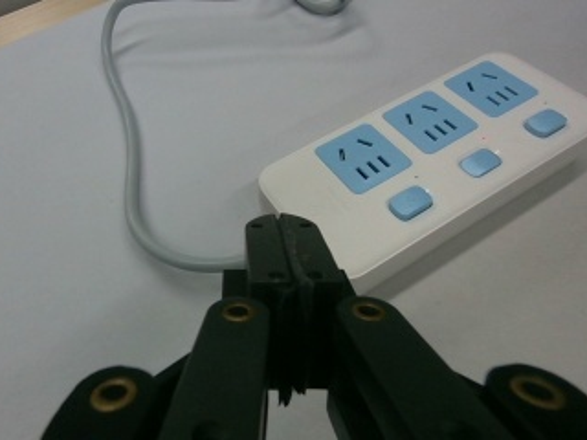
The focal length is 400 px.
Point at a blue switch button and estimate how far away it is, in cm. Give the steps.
Location: (411, 202)
Opposite edges: (392, 212), (429, 193)
Size in the image = √((429 − 392)² + (212 − 193)²) = 42 px
True size ≈ 1.9 cm
Depth = focal length × true size / size in the image = 400 × 1.9 / 42 = 18.1 cm
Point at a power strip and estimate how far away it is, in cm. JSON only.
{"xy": [409, 173], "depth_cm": 18.5}
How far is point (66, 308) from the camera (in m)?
0.20
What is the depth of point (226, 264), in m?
0.18
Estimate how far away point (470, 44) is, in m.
0.28
